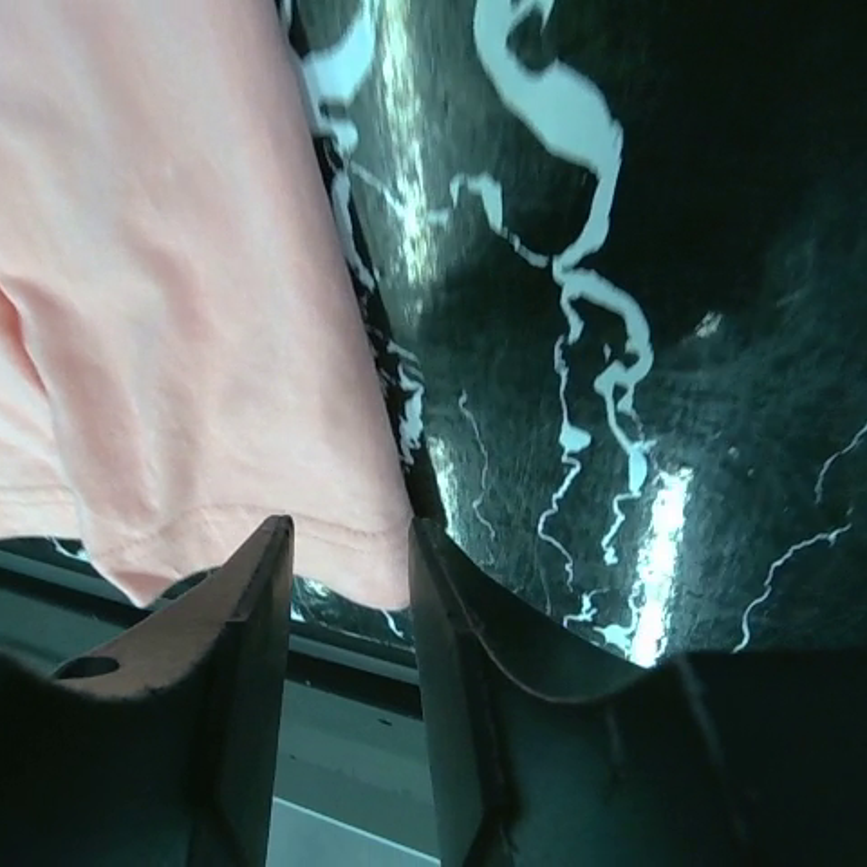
would 4.6 cm of forward travel leave the gripper short of the pink cloth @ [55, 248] Answer: yes
Must the jaws be moved left so they line up with the pink cloth? Answer: yes
